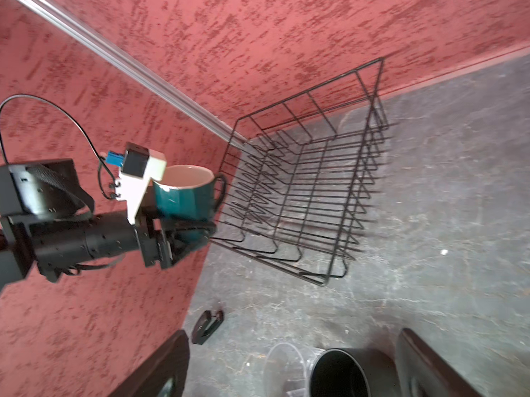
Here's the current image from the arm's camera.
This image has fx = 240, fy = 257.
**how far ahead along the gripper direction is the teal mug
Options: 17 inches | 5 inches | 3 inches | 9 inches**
9 inches

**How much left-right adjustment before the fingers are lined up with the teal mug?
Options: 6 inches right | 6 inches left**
6 inches left

